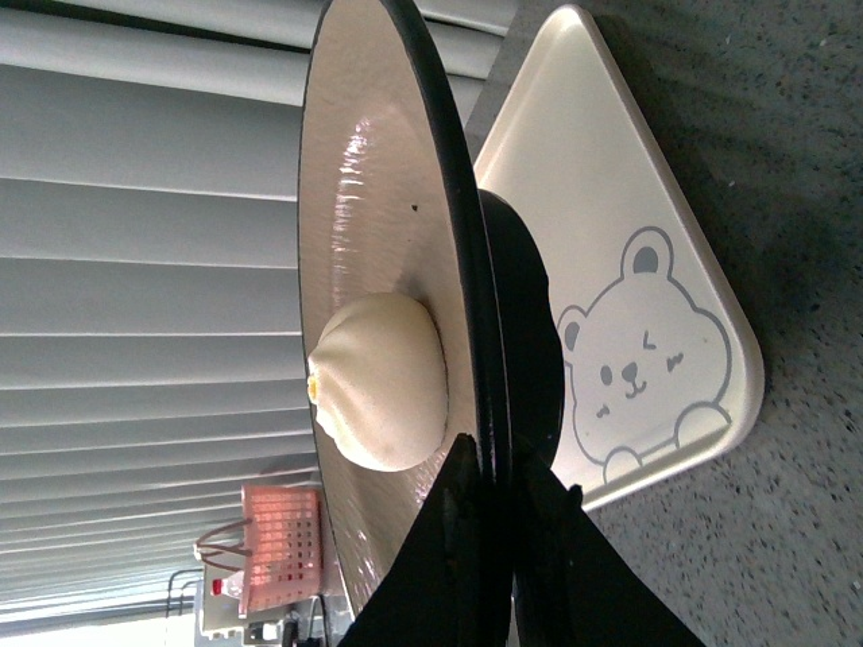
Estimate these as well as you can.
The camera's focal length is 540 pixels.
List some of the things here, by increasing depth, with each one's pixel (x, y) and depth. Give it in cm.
- white bear tray: [664, 365]; 22.7 cm
- pink plastic basket: [281, 550]; 117.5 cm

